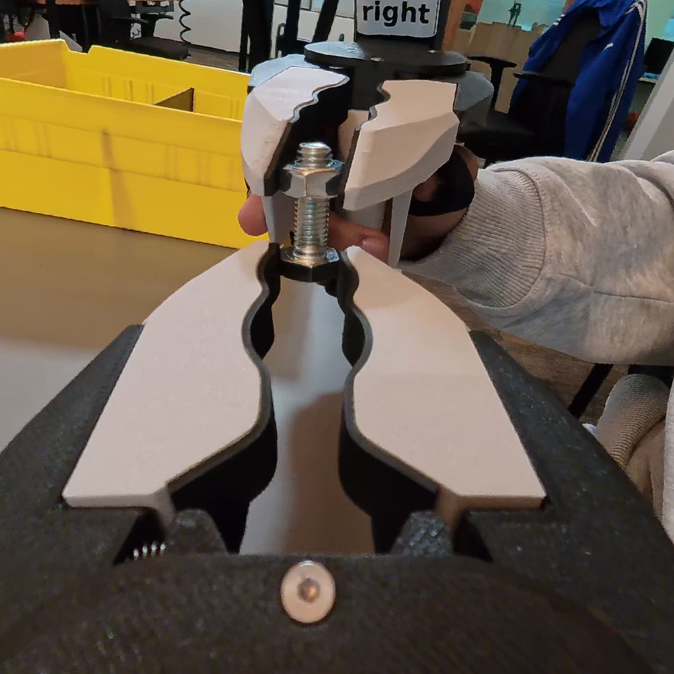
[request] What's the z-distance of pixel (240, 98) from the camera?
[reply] 45.4 centimeters
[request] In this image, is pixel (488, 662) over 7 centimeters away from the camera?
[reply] no
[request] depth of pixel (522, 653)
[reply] 5.1 centimeters
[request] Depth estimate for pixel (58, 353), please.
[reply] 23.8 centimeters
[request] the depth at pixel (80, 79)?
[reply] 44.1 centimeters
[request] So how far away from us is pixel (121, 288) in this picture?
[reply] 29.2 centimeters
